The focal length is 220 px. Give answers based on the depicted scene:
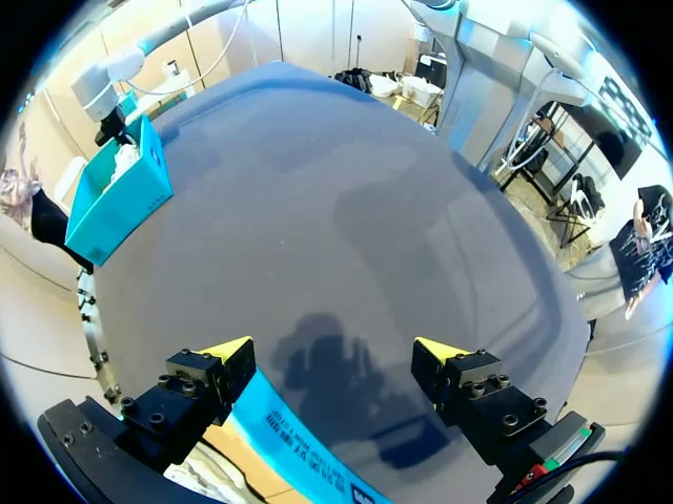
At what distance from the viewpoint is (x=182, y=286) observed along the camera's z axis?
32.6cm

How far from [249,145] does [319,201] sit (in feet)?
0.840

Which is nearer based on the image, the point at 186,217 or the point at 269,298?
the point at 269,298

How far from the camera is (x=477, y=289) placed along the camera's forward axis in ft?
1.094

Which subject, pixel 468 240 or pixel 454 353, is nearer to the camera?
pixel 454 353

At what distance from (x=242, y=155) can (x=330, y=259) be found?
33.4 cm

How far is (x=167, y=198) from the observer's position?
40.0cm

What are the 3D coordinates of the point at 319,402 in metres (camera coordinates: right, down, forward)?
(-0.022, 0.206, 0.265)

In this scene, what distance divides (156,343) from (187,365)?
36.5cm

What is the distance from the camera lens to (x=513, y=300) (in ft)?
1.063

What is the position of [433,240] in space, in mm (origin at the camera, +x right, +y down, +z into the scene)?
(176, -29, 368)

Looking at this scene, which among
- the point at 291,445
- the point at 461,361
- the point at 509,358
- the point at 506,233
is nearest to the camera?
the point at 461,361

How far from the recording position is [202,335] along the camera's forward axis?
0.295 m

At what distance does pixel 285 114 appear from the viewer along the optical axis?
0.520m

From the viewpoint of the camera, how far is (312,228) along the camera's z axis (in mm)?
373

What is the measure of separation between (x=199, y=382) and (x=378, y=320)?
11.11 inches

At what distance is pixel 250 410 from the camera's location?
174 millimetres

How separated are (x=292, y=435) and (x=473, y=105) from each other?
97.5 cm

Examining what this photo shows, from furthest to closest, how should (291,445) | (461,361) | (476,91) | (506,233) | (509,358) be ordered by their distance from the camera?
(476,91) → (506,233) → (509,358) → (291,445) → (461,361)

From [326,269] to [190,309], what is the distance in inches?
9.54

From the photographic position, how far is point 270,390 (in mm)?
261

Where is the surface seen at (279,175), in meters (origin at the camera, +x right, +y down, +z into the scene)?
(-0.113, -0.165, 0.421)

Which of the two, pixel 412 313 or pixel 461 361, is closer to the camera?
pixel 461 361
